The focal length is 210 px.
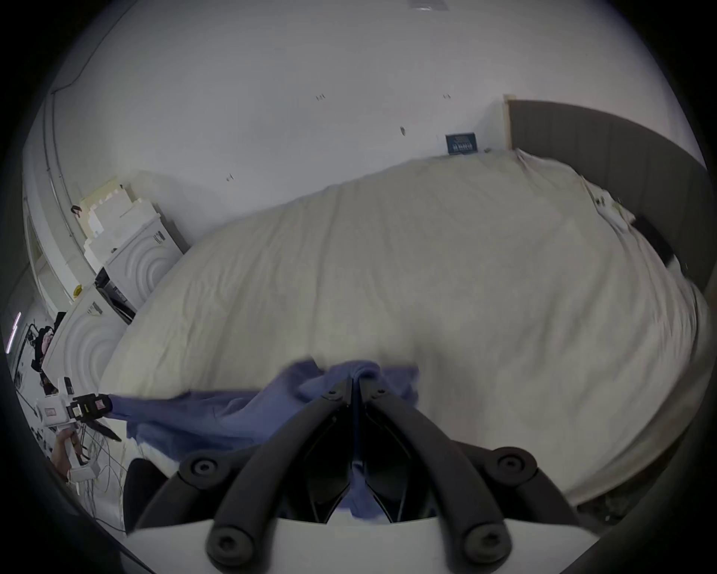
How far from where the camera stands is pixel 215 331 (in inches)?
15.41

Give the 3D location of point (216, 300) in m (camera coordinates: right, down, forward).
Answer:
(-0.373, 0.034, 0.479)

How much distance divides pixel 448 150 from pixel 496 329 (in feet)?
3.544

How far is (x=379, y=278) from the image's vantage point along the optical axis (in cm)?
36.7

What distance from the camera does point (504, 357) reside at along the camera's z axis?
0.680 ft

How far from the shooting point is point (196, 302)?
0.509 m

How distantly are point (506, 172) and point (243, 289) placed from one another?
35.55 inches

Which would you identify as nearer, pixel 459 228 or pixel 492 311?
pixel 492 311

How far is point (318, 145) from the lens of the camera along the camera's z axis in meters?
0.915

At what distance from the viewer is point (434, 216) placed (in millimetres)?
468

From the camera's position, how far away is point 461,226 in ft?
1.346

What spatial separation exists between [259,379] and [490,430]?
312mm

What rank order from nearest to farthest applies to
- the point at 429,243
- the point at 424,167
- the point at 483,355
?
the point at 483,355 → the point at 429,243 → the point at 424,167

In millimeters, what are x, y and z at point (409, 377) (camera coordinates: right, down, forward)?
(58, 104, 227)

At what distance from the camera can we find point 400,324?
290mm

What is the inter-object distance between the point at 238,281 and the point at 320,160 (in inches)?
31.38

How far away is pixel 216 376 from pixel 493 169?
1003 millimetres

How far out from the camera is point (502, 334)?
228 mm

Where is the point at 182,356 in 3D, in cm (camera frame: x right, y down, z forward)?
(-40.8, 16.0, 36.2)

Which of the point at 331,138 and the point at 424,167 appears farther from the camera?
the point at 331,138

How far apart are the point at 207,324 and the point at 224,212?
1.025 m

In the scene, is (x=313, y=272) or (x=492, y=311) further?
(x=313, y=272)

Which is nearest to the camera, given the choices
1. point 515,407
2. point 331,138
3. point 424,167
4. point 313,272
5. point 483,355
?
point 515,407
